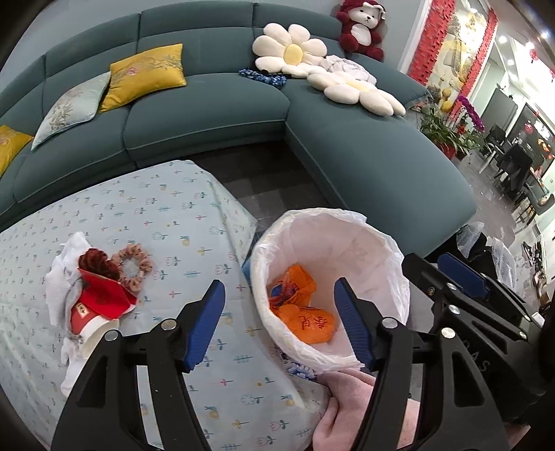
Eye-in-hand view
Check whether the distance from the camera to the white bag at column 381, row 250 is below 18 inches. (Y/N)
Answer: Y.
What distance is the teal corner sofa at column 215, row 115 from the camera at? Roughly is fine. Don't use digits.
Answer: Twenty-eight inches.
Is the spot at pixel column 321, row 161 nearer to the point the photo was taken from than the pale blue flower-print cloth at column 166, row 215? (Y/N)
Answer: N.
